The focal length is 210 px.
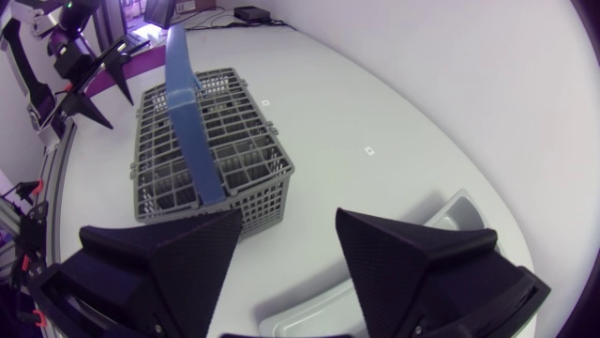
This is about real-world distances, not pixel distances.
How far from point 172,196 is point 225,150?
64mm

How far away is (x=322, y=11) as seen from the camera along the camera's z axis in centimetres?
66.3

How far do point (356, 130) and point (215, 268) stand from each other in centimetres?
38.7

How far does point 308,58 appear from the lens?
24.46 inches

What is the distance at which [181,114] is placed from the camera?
9.9 cm

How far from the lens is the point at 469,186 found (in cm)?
34.3

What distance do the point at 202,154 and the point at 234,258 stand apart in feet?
0.568

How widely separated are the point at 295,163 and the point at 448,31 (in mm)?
486

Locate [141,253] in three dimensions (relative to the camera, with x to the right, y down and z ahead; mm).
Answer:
(-37, 24, 39)

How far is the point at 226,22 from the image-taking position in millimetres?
902

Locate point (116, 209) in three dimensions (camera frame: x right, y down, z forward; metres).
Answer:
(-0.280, 0.083, 0.249)

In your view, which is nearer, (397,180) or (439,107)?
(397,180)

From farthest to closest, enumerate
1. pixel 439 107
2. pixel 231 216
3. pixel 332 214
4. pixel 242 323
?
pixel 439 107, pixel 332 214, pixel 242 323, pixel 231 216

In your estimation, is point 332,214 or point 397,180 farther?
point 397,180

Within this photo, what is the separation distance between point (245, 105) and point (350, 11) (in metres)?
0.591

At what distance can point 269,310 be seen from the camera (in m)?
0.200

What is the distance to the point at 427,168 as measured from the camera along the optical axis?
36.4cm

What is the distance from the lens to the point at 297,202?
0.299 meters

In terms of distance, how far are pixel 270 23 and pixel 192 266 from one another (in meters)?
1.049

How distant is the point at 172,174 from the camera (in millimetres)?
165

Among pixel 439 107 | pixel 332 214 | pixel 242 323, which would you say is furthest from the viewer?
pixel 439 107

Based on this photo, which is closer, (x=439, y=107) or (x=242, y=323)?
(x=242, y=323)

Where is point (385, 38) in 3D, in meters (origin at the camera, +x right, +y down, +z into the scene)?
(0.276, -0.352, 0.509)
